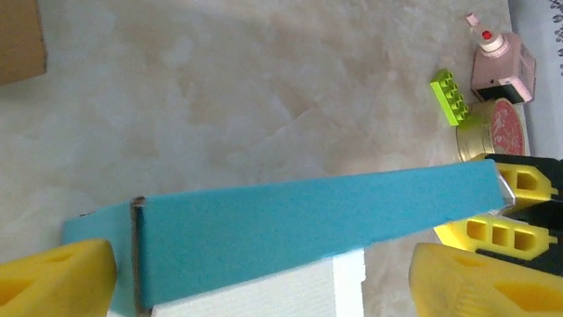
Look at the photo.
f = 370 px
Is it false that the brown cardboard @ 6,46 sits right of the photo's centre?

yes

For the shortest reach from an image edge to the brown cardboard @ 6,46, should the arm enter from the left or right edge?

left

When packing items in order from the camera's right side to its left side, would the gripper be packed before the green block @ 456,110?

no

